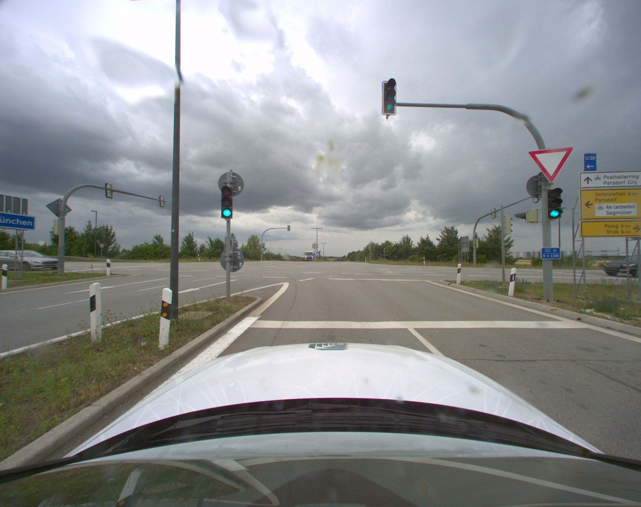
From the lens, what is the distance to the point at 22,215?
12442 millimetres

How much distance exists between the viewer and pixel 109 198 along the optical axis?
1723 centimetres

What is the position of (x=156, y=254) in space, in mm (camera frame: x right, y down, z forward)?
(-27664, 350, 39361)

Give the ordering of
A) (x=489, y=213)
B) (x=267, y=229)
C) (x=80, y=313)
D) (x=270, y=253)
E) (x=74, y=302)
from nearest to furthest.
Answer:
1. (x=80, y=313)
2. (x=74, y=302)
3. (x=489, y=213)
4. (x=267, y=229)
5. (x=270, y=253)

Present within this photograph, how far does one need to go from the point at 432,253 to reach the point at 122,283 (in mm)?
43052

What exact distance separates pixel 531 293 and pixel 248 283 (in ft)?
38.4

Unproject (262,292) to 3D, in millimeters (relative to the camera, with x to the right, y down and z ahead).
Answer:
(-2336, 1517, 9013)

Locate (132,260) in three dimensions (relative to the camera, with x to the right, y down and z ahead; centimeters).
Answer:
(-3034, 122, 3789)

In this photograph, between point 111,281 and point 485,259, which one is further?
point 485,259

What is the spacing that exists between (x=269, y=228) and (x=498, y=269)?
3477cm

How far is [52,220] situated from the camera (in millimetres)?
13393

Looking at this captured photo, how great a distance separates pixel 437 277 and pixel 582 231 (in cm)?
716

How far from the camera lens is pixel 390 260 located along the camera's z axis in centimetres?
3989

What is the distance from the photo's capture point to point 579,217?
836cm

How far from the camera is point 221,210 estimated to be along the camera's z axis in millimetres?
6659

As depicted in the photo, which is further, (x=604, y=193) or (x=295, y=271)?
(x=295, y=271)

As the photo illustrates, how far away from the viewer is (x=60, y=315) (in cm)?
593

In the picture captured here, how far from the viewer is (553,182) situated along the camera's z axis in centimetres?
893

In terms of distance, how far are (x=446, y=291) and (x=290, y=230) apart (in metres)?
37.3

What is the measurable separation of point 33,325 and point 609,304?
12.6 m

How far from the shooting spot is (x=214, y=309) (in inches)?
207

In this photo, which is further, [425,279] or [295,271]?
[295,271]

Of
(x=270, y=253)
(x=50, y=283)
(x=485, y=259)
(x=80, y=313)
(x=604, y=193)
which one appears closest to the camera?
(x=80, y=313)
